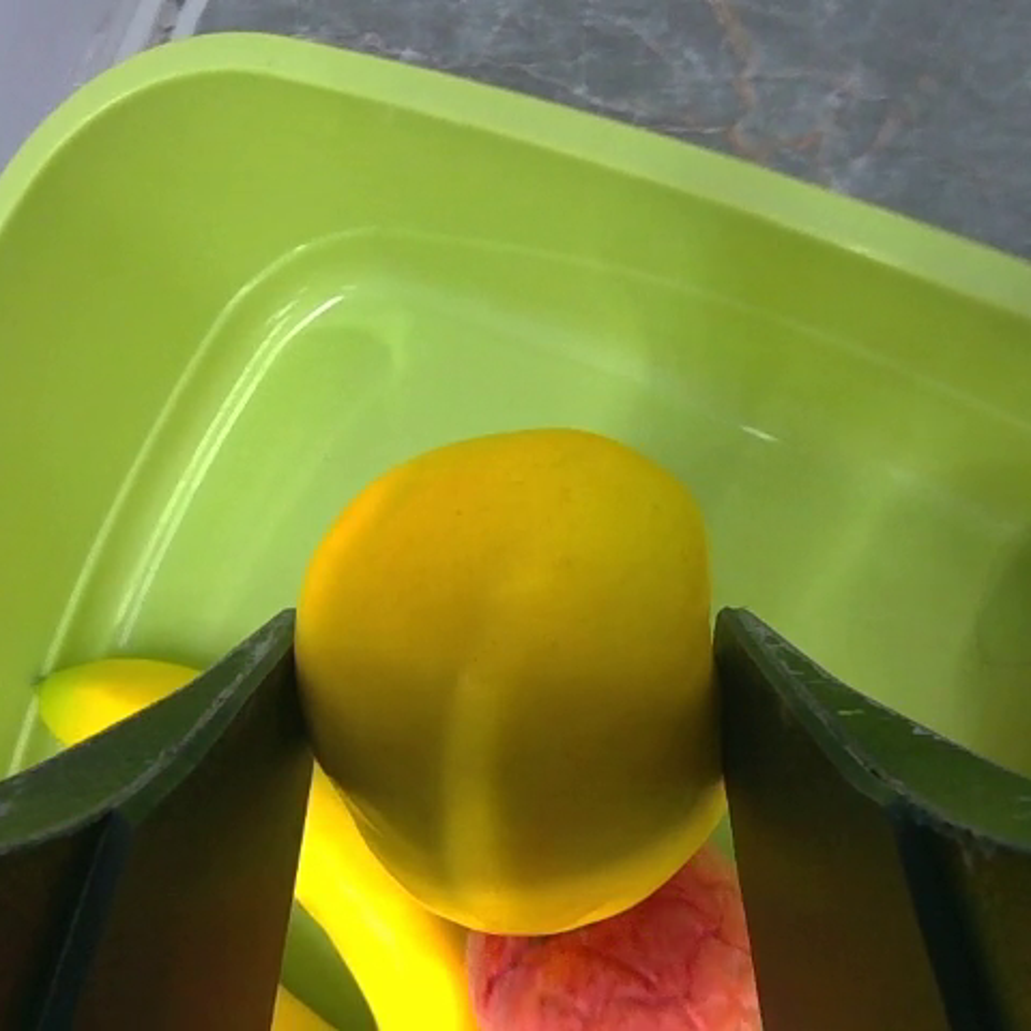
Q: In a camera frame with z pointing forward, is the z-offset from the banana seen at column 396, row 944 to the yellow mango-shaped fake fruit seen at column 503, row 600 positive or negative?
A: Negative
Q: If y coordinates were measured upward from the bottom edge of the photo, which of the banana seen at column 396, row 944 or the yellow mango-shaped fake fruit seen at column 503, row 600 would have the larger y?
A: The yellow mango-shaped fake fruit
Q: A rope from the camera is just long enough to reach the yellow mango-shaped fake fruit seen at column 503, row 600. Would it reach the banana seen at column 396, row 944 too?
A: No
Q: If the image were mistakenly rotated a full 360 degrees, which side of centre would the lime-green basin seen at column 321, row 258 land on, left or right?
A: Left
